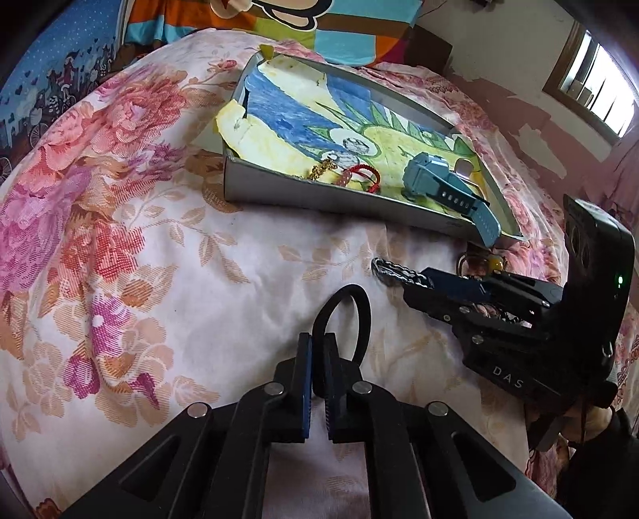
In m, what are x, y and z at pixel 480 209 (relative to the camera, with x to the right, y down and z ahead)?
(0.141, -0.059, 0.171)

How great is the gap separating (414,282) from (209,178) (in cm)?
15.9

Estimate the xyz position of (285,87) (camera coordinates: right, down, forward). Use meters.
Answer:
(-0.035, -0.225, 0.225)

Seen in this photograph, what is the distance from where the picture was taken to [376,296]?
155 mm

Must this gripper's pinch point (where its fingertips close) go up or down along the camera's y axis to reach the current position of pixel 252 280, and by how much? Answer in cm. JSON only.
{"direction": "up", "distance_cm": 3.4}

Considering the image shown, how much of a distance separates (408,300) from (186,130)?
234mm

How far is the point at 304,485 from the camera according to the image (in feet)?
0.249

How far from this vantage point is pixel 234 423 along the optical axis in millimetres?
59

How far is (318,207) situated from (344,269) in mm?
45

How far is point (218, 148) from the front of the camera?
0.161m

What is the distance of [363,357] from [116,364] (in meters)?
0.120

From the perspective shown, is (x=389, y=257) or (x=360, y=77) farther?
(x=360, y=77)

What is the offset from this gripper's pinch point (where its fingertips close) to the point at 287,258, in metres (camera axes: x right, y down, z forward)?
(-0.016, -0.046, 0.014)

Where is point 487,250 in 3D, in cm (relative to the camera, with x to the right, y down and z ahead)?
(20.4, -3.4, 24.0)

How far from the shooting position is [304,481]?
0.254 ft

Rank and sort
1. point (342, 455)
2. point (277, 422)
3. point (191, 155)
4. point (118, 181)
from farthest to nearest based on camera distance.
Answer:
point (191, 155)
point (118, 181)
point (342, 455)
point (277, 422)

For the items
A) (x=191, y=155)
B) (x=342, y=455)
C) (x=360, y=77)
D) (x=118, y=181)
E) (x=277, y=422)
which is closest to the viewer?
(x=277, y=422)

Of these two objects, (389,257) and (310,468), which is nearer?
(310,468)

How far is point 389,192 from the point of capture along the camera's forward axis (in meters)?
0.202

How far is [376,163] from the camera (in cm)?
21.5

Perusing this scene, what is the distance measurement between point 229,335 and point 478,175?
0.392 meters

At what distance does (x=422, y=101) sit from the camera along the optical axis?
2.229 feet

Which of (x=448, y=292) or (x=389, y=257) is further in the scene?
(x=389, y=257)

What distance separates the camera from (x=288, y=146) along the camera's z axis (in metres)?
0.177

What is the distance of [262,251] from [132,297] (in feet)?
0.254

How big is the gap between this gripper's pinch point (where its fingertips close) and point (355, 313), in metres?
0.028

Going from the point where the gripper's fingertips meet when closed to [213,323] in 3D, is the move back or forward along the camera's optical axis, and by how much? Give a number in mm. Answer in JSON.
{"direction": "back", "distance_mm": 20}
